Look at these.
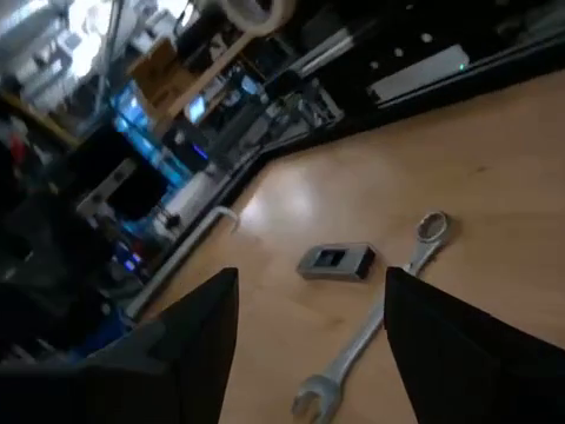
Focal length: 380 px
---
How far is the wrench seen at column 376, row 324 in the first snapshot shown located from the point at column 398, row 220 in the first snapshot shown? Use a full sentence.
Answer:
The distance from the wrench seen at column 376, row 324 in the first snapshot shown to the point at column 398, row 220 in the first snapshot shown is 83 mm.
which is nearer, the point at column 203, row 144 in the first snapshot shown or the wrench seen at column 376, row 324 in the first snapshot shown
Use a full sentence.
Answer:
Checking the point at column 203, row 144 in the first snapshot shown against the wrench seen at column 376, row 324 in the first snapshot shown, the one with less depth is the wrench seen at column 376, row 324 in the first snapshot shown.
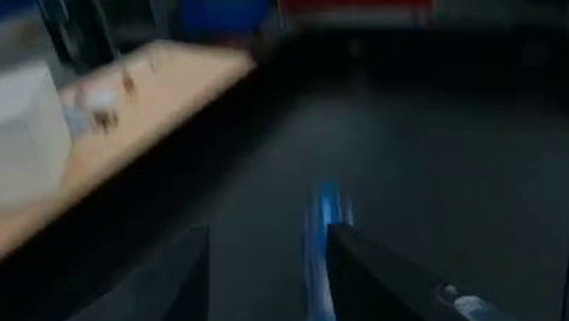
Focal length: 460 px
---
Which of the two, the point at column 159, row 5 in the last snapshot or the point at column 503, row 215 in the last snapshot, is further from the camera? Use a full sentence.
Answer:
When the point at column 159, row 5 in the last snapshot and the point at column 503, row 215 in the last snapshot are compared by camera distance, the farther is the point at column 159, row 5 in the last snapshot.
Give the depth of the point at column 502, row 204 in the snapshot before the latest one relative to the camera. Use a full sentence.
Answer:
Seen from the camera, the point at column 502, row 204 in the snapshot before the latest one lies at a depth of 210 mm.
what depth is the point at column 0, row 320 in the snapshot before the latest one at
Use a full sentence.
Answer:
The point at column 0, row 320 in the snapshot before the latest one appears at a camera distance of 204 mm.
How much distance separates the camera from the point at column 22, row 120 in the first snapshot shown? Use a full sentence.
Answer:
The distance between the camera and the point at column 22, row 120 in the first snapshot shown comes out to 1094 mm.
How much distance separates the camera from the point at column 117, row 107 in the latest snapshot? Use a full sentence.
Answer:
Along the camera's viewing axis, the point at column 117, row 107 in the latest snapshot is 1325 mm out.
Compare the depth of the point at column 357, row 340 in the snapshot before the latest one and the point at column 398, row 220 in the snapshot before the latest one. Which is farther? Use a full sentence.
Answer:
When the point at column 357, row 340 in the snapshot before the latest one and the point at column 398, row 220 in the snapshot before the latest one are compared by camera distance, the farther is the point at column 398, row 220 in the snapshot before the latest one.
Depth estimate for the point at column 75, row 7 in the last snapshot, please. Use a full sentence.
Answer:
From the lens, the point at column 75, row 7 in the last snapshot is about 3268 mm away.
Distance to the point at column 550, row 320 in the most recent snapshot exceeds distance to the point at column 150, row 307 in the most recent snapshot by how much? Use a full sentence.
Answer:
The range offset of the point at column 550, row 320 in the most recent snapshot beyond the point at column 150, row 307 in the most recent snapshot is 113 mm.
